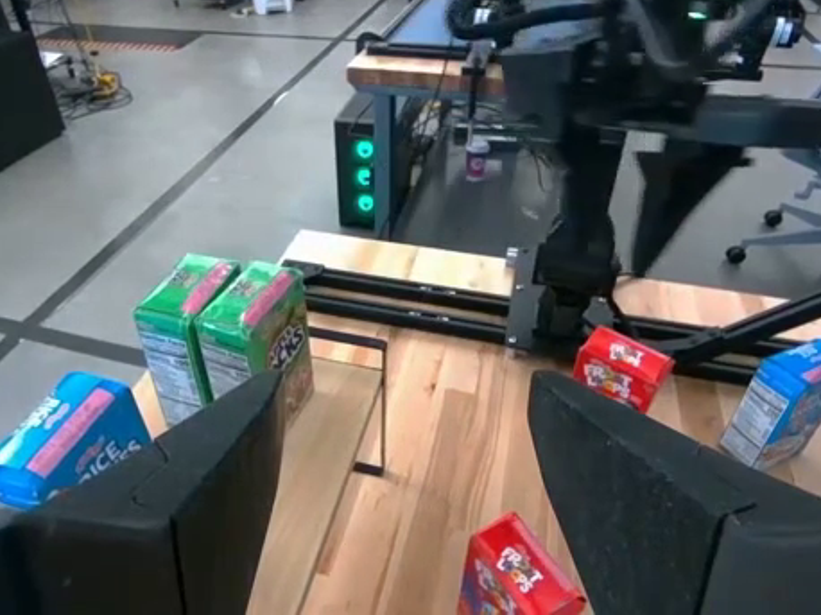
The direction the green box at (x=169, y=311) must move sideways to be horizontally centred in the image is right.
To bring the blue box at (x=81, y=433) to the horizontal middle of the image, push it to the right.
the on-screen vertical direction for getting the green box at (x=169, y=311) to the blue box at (x=81, y=433) is down
